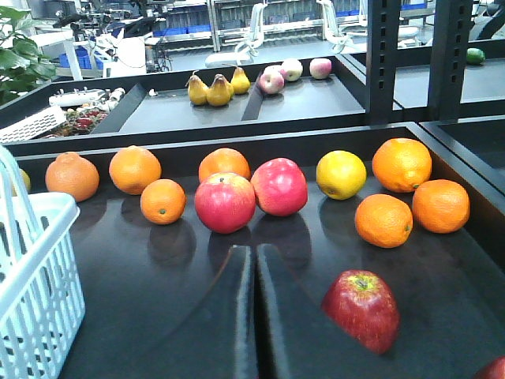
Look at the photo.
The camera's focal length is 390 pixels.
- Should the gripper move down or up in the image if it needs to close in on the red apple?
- down
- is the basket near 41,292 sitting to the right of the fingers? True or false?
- false
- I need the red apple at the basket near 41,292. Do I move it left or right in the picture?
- left
